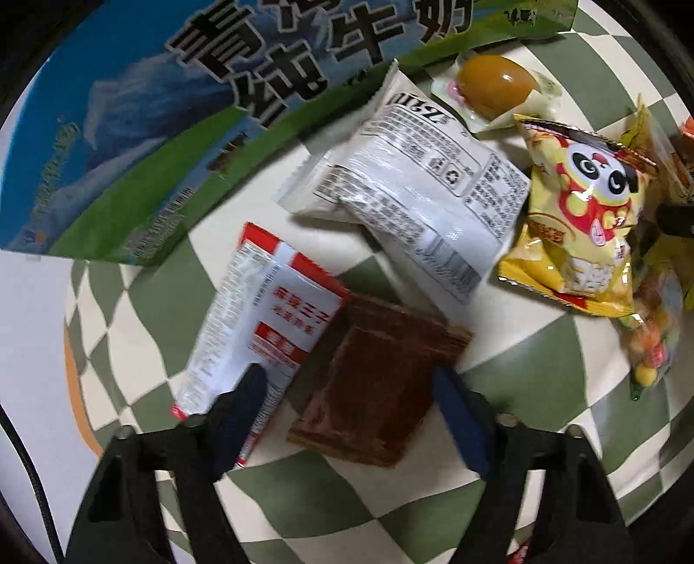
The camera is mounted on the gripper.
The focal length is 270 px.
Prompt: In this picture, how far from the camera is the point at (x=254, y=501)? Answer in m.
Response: Approx. 0.132 m.

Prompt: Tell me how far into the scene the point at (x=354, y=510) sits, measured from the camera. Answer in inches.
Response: Approx. 4.6 in.

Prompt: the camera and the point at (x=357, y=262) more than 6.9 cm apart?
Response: Yes.

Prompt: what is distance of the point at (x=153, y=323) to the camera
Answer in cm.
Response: Approx. 13.8 cm.

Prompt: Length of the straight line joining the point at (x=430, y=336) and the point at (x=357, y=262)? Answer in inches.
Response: Approx. 1.7 in.

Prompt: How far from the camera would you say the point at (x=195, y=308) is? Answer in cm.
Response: Approx. 12.6 cm.

